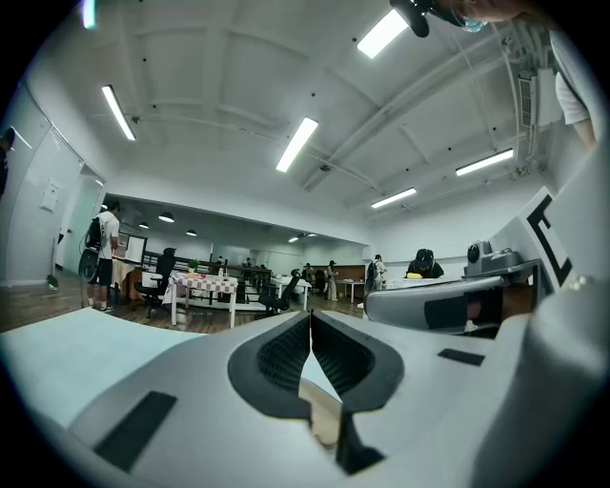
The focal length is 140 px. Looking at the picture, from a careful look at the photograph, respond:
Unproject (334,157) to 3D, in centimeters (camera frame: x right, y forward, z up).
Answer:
(57.4, 275.5, 177.6)

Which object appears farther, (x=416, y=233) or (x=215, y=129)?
(x=416, y=233)

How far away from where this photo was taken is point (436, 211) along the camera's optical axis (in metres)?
3.170

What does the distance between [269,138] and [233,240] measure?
3.713 meters

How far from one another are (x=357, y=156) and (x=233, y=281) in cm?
333.2

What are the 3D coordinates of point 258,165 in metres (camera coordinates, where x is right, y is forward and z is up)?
(-1.232, 3.333, 1.961)

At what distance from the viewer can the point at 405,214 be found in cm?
394.5

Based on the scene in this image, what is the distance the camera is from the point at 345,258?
5402 mm

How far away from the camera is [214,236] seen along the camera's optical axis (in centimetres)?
442.6

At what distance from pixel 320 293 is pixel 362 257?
2193 mm

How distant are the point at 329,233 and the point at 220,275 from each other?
3.025 meters

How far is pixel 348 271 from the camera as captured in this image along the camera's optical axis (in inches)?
210.78

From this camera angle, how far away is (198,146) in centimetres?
259.9

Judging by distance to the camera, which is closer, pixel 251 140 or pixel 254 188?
pixel 251 140

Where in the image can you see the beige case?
(323, 412)

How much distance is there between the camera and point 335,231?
428.3 centimetres

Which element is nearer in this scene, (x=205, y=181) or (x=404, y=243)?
(x=205, y=181)

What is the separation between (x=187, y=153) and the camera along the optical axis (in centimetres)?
250.0
